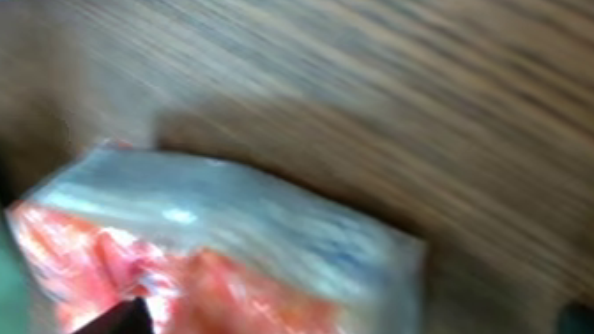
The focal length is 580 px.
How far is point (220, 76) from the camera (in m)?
0.108
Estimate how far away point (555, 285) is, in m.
0.093
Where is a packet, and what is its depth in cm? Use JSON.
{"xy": [271, 274], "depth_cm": 9.0}
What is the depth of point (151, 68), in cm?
11.6
